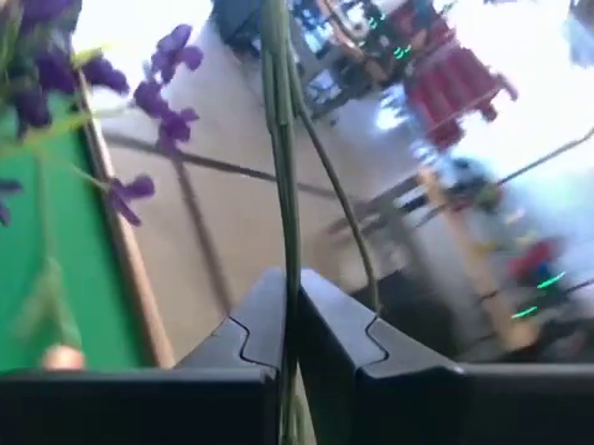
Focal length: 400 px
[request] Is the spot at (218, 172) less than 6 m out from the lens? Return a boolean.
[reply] True
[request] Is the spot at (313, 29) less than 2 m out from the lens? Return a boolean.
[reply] False
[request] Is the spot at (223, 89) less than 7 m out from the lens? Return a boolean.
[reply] True
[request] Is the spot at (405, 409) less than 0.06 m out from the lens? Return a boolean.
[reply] True
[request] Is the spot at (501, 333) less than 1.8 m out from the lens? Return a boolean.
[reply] False
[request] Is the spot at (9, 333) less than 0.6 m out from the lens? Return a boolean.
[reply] True
